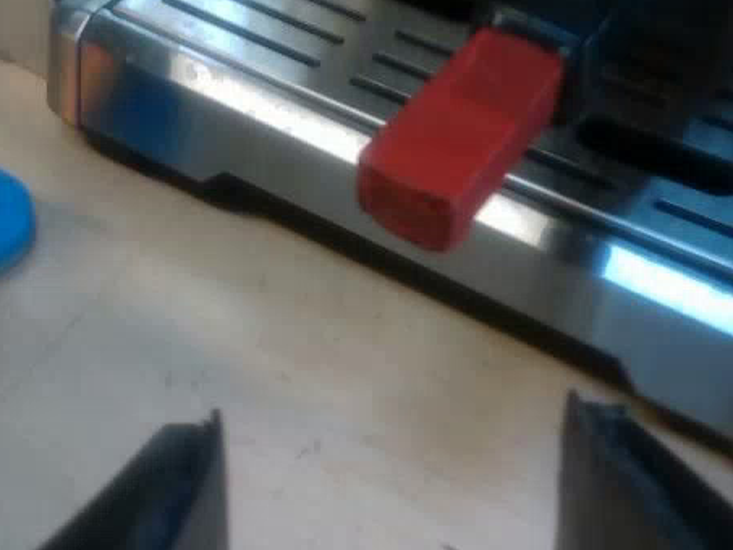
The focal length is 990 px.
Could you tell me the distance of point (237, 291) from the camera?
36.5 centimetres

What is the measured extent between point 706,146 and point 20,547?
24.6 centimetres

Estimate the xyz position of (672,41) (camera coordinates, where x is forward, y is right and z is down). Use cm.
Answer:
(35.8, 11.1, -8.5)

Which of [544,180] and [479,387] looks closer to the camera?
[544,180]

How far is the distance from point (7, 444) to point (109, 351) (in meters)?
0.045

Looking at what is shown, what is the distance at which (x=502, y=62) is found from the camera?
197 millimetres

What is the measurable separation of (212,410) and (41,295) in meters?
0.082

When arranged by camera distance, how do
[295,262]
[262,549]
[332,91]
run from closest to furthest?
[262,549] < [332,91] < [295,262]

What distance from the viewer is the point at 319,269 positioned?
1.227 feet

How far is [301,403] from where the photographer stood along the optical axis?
0.333m

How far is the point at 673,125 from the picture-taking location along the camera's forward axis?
0.326m

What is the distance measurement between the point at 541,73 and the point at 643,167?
0.478ft

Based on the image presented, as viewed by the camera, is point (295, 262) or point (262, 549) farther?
point (295, 262)

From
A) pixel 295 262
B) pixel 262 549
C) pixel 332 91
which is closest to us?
pixel 262 549

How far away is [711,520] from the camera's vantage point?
3.62 inches

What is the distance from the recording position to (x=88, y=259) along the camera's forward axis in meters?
0.373

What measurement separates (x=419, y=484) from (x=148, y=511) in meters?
0.226

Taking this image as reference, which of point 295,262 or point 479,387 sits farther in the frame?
point 295,262

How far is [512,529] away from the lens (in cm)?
30.5

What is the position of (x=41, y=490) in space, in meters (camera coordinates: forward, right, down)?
(0.308, -0.100, 0.067)

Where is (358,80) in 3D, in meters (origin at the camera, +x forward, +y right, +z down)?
(0.335, -0.003, -0.066)

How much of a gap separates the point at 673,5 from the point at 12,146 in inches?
10.55

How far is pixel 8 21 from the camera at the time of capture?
406 mm
